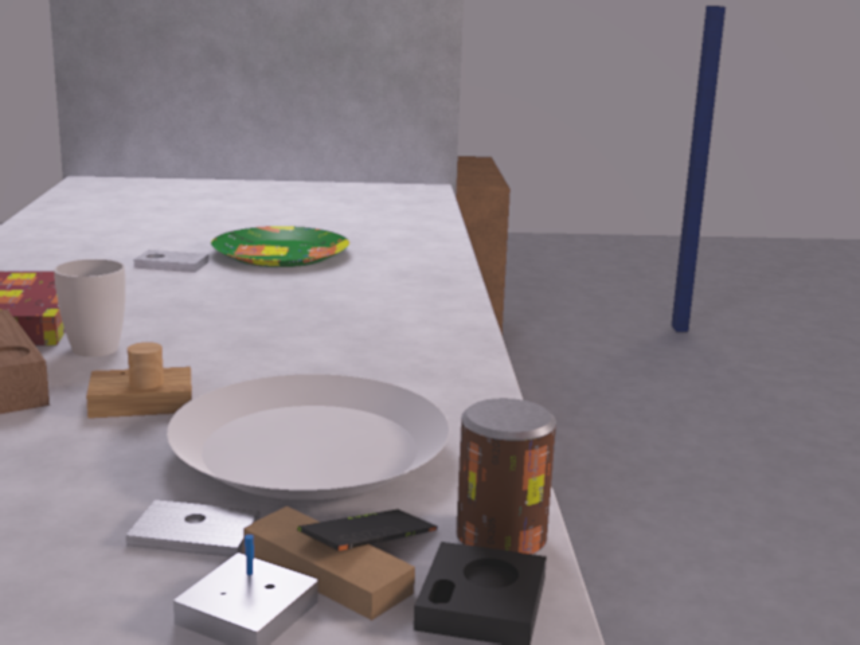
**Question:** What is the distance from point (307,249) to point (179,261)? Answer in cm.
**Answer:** 21

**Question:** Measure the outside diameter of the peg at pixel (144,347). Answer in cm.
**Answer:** 3

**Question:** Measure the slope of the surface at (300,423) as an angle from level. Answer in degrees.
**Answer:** 0

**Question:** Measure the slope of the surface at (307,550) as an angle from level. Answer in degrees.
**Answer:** 1

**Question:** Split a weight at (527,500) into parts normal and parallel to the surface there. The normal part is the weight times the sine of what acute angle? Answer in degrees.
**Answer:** 0

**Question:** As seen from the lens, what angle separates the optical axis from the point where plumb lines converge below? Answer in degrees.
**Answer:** 71

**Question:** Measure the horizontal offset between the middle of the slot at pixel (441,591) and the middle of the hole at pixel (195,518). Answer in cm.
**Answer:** 23

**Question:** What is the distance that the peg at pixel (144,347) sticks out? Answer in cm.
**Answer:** 4

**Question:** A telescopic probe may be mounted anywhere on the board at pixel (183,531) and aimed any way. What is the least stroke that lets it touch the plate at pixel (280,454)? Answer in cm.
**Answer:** 2

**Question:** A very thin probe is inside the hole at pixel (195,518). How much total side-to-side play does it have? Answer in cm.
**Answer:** 2

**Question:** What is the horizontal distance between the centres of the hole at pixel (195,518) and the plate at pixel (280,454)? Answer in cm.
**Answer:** 17

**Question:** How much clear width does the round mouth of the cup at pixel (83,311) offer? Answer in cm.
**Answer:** 7

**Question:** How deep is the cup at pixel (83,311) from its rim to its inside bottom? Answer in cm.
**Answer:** 10

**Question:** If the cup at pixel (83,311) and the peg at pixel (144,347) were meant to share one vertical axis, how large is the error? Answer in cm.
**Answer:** 19

